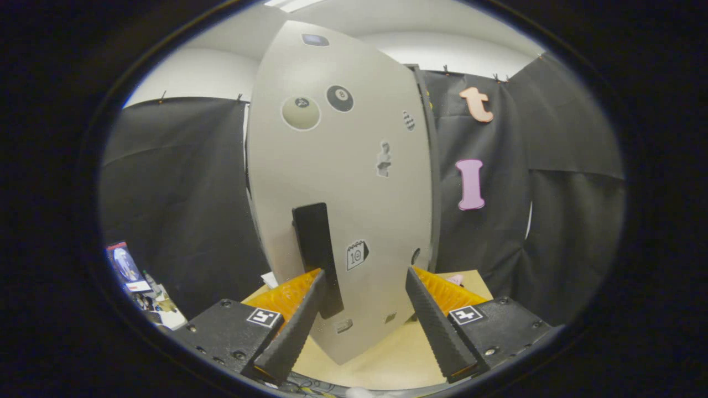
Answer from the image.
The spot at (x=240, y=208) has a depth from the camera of 96.7cm.
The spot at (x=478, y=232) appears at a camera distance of 79.4cm.
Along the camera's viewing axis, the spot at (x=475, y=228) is 79.7cm out.
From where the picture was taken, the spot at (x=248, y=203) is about 102.3cm away.
